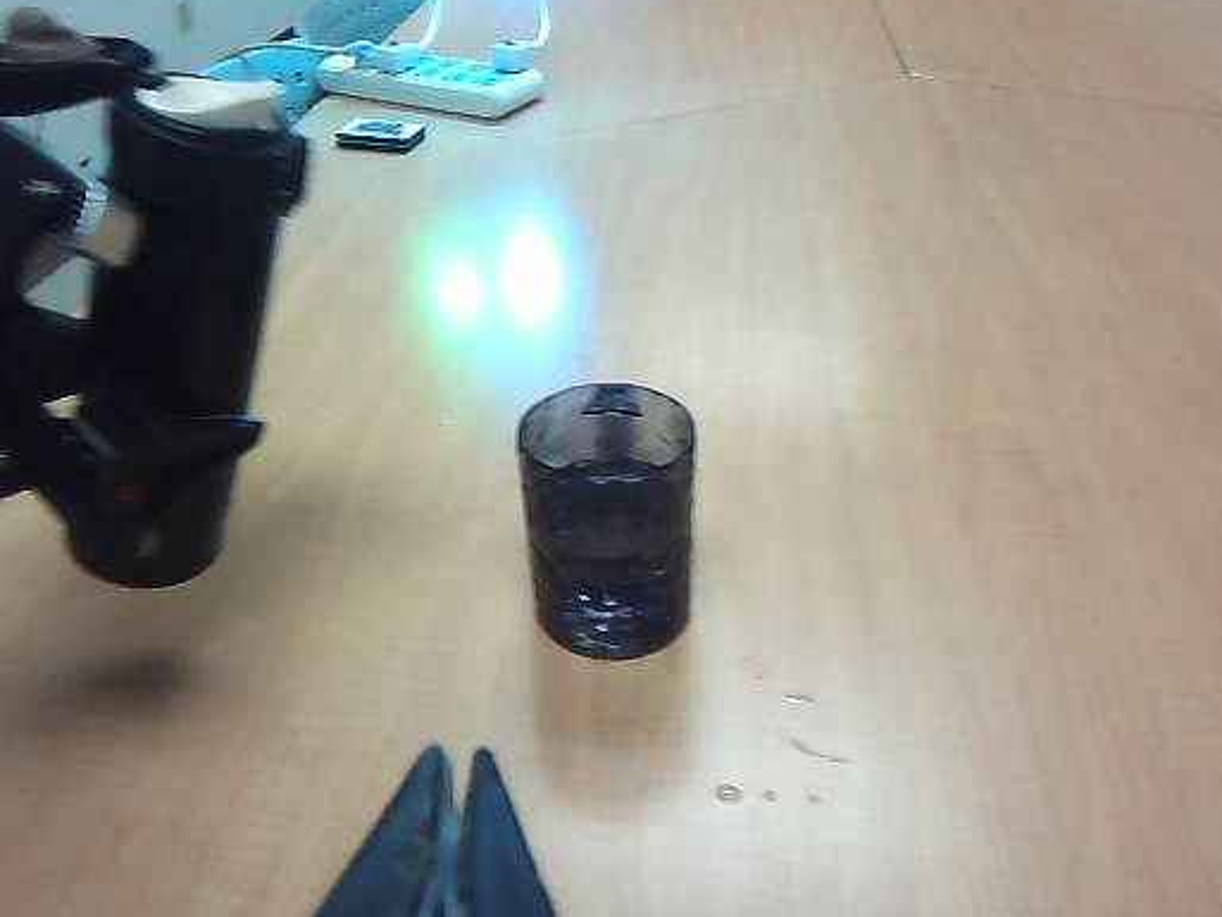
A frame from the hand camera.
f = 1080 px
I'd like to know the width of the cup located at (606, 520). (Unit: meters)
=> I'd estimate 0.072 m.
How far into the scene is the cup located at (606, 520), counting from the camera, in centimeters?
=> Roughly 44.1 cm.
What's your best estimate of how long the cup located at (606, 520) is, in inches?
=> I'd guess 4.8 in.
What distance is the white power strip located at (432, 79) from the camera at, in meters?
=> Roughly 1.245 m.
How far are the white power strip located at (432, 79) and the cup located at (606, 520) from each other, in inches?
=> Just about 35.5 in.
